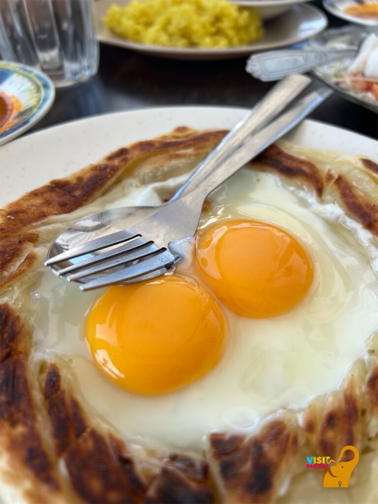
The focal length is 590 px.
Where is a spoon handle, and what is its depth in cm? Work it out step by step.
Location: (247, 128)
Edges: (170, 200), (302, 75)
Apparent size = √((302 - 170)² + (200 - 75)²) = 182 px
True size ≈ 8.8 cm
Distance = focal length · true size / apparent size = 590 · 8.8 / 182 = 28.5 cm
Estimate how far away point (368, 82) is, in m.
0.338
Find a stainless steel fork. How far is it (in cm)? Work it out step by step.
Location: (171, 219)
Edges: (80, 286), (330, 92)
Apparent size = √((330 - 80)² + (286 - 92)²) = 316 px
True size ≈ 12.4 cm
Distance = focal length · true size / apparent size = 590 · 12.4 / 316 = 23.2 cm
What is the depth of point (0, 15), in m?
0.350
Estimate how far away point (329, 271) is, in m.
0.233
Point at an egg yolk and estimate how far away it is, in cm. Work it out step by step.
Location: (156, 334)
Edges: (86, 340), (226, 328)
Apparent size = √((226 - 86)² + (340 - 328)²) = 141 px
True size ≈ 4.9 cm
Distance = focal length · true size / apparent size = 590 · 4.9 / 141 = 20.5 cm
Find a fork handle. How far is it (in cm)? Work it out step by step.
Location: (262, 141)
Edges: (187, 197), (329, 87)
Apparent size = √((329 - 187)² + (197 - 87)²) = 180 px
True size ≈ 8.4 cm
Distance = focal length · true size / apparent size = 590 · 8.4 / 180 = 27.5 cm
